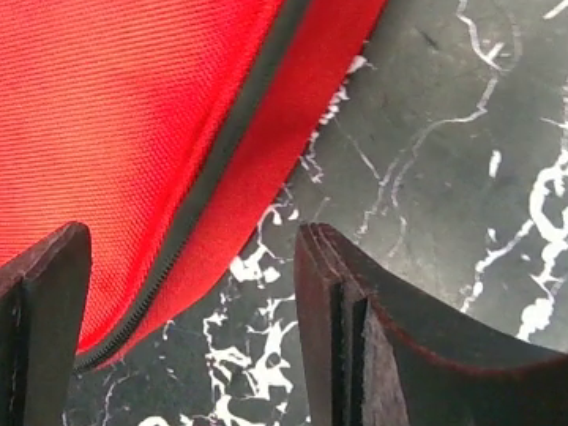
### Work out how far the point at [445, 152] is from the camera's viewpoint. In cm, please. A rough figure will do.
25 cm

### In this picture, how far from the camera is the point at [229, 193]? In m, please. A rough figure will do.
0.21 m

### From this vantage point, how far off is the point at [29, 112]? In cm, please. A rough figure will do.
20 cm

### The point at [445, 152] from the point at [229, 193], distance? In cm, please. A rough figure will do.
9 cm

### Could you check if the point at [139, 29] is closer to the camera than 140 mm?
nope

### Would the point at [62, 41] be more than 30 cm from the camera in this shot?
nope

